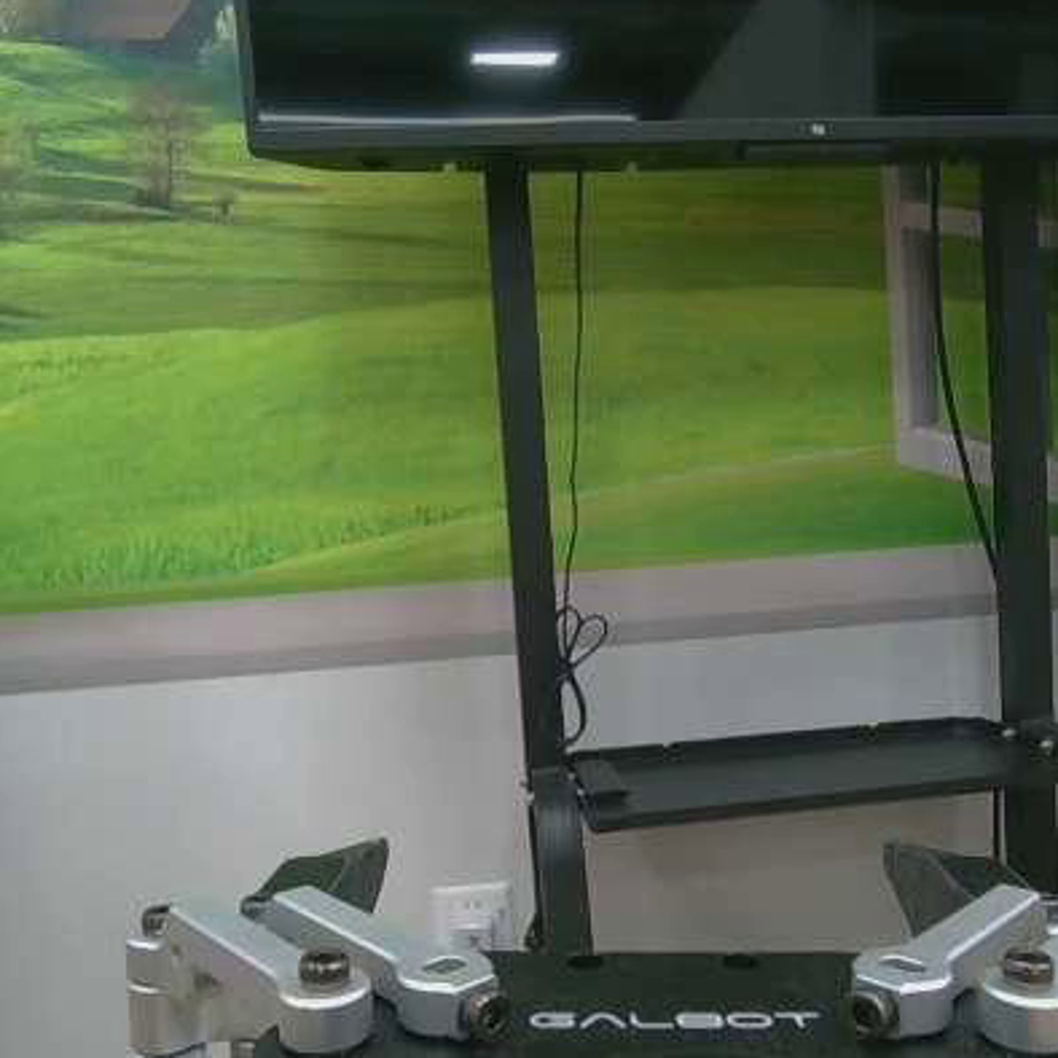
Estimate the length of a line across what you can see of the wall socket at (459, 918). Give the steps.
True size ~ 8.8 cm
Endpoints: (432, 921), (510, 914)
Size in the image = sqrt((510 - 432)**2 + (921 - 914)**2) = 78 px
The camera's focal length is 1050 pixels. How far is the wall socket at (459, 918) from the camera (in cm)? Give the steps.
Distance from the camera = focal length * true size / size in the image = 1050 * 8.8 / 78 = 118.5 cm
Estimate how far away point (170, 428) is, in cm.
111.6
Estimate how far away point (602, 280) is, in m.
1.142
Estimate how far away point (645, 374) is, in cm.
115.6
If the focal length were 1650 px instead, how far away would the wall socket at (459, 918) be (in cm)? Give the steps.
Distance from the camera = focal length * true size / size in the image = 1650 * 8.8 / 78 = 186.2 cm
